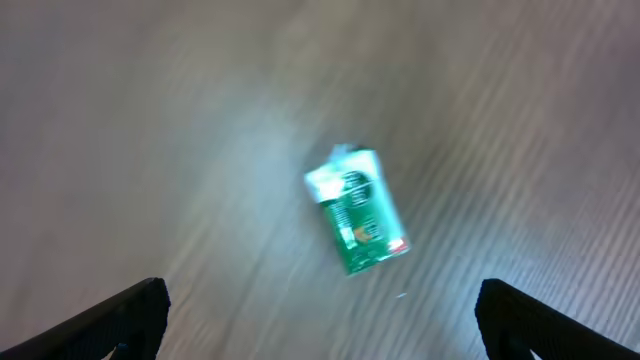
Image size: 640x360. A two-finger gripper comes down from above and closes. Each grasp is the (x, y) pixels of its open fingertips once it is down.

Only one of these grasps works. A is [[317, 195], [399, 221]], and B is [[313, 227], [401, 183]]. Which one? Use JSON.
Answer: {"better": "B", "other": "too_narrow"}

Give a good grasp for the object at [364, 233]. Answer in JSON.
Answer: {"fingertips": [[318, 224], [398, 192]]}

